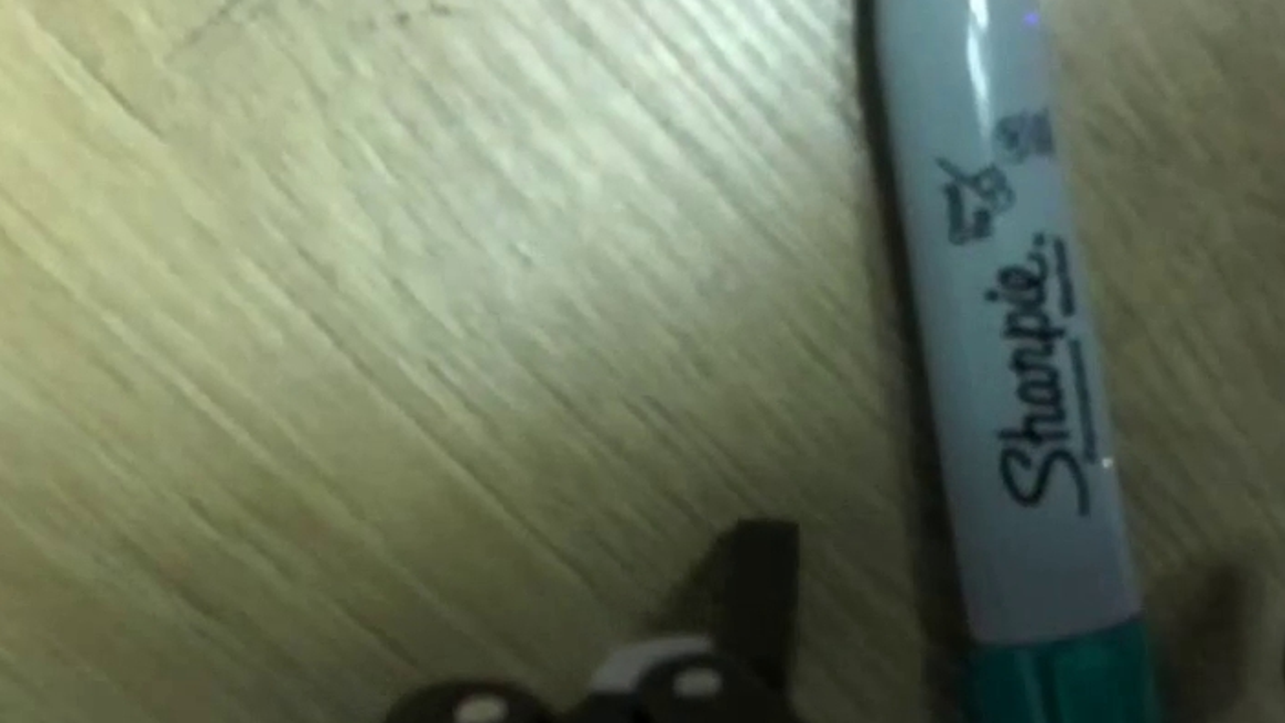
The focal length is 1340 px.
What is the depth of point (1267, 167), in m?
0.177
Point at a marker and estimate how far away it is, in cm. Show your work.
Pixel: (1064, 670)
Opposite edges: (932, 404), (1103, 380)
Size in pixels = √((1103 - 932)² + (404 - 380)²) = 173 px
True size ≈ 2.1 cm
Depth = focal length × true size / size in pixels = 1340 × 2.1 / 173 = 16.3 cm
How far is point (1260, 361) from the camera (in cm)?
18.0
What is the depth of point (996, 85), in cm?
15.8
